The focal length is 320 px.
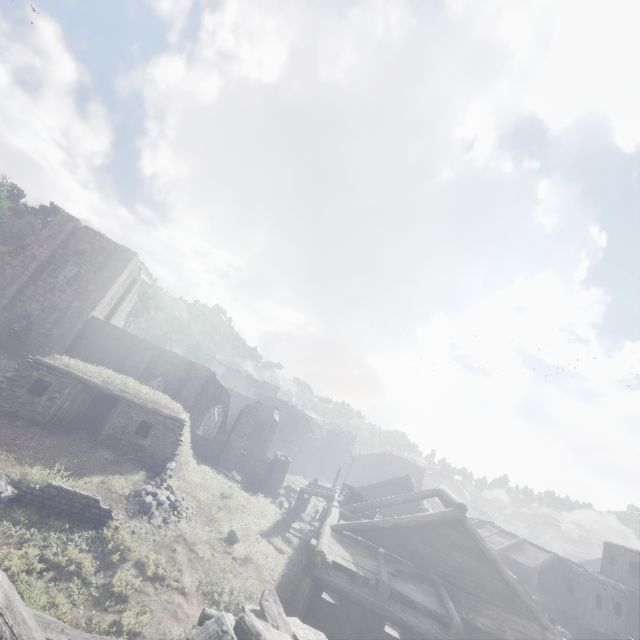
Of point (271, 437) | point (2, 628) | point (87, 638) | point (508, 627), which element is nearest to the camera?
point (2, 628)

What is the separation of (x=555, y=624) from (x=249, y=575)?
1169 centimetres

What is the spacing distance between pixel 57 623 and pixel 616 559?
4356 centimetres

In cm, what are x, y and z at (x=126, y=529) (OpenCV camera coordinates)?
(-732, 793, 1211)

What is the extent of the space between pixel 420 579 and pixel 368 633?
2514 mm

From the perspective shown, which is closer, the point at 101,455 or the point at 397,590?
the point at 397,590

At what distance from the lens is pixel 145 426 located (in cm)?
2359

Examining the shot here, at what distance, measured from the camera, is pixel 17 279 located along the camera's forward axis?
23.0m

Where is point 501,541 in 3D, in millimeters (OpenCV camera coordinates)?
(15465, 18873, 27266)

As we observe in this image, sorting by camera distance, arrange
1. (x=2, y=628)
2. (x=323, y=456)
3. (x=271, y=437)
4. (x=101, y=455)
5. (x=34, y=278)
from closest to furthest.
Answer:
(x=2, y=628), (x=101, y=455), (x=34, y=278), (x=271, y=437), (x=323, y=456)

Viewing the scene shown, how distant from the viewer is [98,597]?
9.43 m

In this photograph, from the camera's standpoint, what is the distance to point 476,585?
1185 centimetres

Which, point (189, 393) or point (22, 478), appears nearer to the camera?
point (22, 478)

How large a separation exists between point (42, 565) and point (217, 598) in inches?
222

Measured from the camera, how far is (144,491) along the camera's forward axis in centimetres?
1449

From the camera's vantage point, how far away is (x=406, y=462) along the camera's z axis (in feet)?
188

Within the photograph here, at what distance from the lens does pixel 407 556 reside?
12359 mm

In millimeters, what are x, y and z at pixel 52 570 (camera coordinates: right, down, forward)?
(-7961, 7455, 9523)

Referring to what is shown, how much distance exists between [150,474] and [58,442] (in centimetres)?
452

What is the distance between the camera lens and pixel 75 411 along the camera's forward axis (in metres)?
17.1

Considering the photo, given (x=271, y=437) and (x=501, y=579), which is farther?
(x=271, y=437)

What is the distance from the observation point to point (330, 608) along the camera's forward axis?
38.1 ft

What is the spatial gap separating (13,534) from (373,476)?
2358 inches
